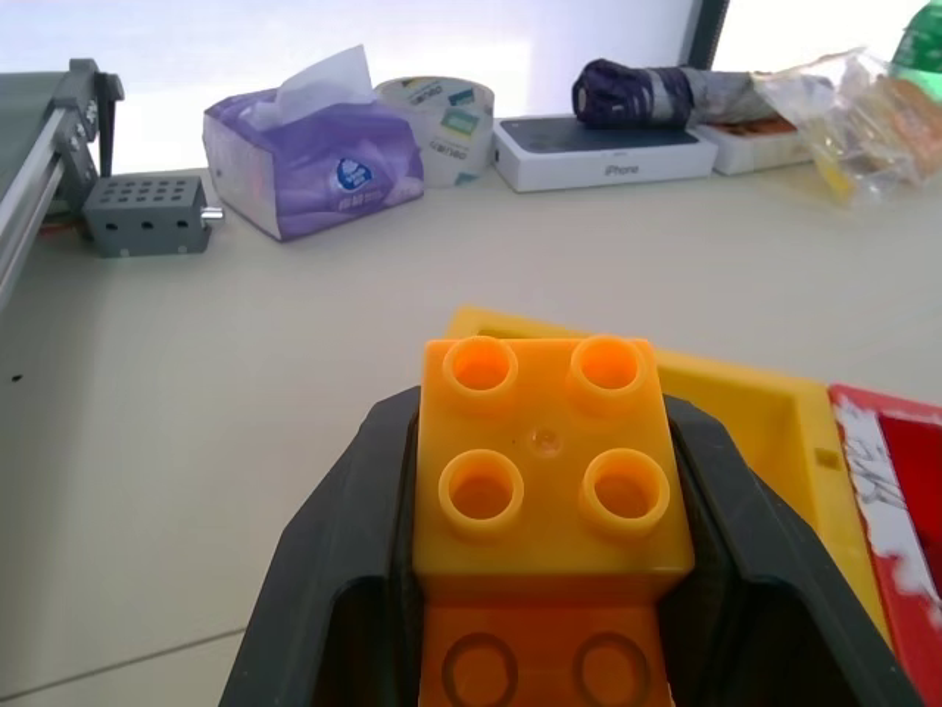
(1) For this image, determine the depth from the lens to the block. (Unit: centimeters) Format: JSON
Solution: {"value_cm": 7.2}
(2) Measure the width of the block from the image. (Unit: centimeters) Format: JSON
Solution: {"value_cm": 3.2}
